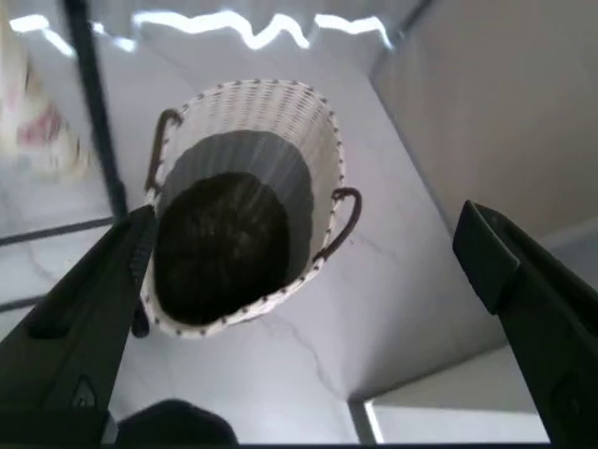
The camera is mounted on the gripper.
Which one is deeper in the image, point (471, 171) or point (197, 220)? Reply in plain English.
Of the two, point (197, 220) and point (471, 171), the farther is point (471, 171).
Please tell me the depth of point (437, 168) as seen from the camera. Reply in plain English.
The estimated depth of point (437, 168) from the camera is 4.5ft.
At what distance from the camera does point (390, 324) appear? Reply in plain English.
The camera is separated from point (390, 324) by 3.9ft.
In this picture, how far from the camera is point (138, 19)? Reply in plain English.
The range from the camera to point (138, 19) is 4.0ft.
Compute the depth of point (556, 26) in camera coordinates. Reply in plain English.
Point (556, 26) appears at a camera distance of 3.3ft.
